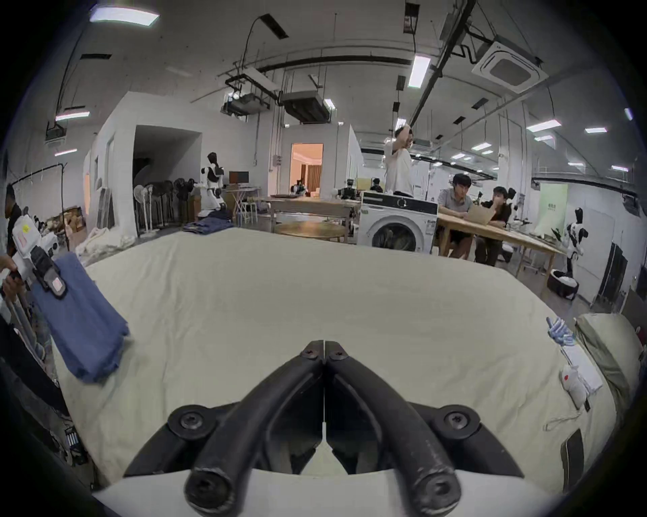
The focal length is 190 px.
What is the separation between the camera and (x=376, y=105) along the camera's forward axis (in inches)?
260.46

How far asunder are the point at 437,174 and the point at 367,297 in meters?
9.13

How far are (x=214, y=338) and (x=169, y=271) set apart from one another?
1.259 feet

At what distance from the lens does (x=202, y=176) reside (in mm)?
3016

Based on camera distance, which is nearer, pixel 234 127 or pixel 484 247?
pixel 484 247

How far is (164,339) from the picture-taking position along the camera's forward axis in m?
0.26

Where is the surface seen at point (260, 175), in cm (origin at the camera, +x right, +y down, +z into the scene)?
(-203.7, -269.1, 564.5)

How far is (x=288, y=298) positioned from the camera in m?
0.46

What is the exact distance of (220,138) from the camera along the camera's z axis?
4181mm

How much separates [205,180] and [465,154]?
9.79m

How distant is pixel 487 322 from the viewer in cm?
37.6

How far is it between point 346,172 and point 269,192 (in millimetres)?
2596

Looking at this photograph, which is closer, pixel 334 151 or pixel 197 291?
pixel 197 291

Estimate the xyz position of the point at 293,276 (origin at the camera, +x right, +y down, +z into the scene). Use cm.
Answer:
(-9.2, 5.4, 58.0)

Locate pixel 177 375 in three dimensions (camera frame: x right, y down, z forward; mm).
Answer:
(-229, 184, 205)

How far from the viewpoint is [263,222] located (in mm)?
4242

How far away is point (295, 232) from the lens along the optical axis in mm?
1720

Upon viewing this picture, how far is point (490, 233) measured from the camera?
3.703 feet

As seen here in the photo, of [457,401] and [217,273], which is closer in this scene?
[457,401]

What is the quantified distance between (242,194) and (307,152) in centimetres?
310.5

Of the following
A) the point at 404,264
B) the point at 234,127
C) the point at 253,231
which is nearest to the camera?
the point at 404,264

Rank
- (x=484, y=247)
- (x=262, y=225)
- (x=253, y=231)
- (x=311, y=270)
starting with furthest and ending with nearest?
(x=262, y=225)
(x=484, y=247)
(x=253, y=231)
(x=311, y=270)

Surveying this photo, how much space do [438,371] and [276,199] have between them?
5.165 ft
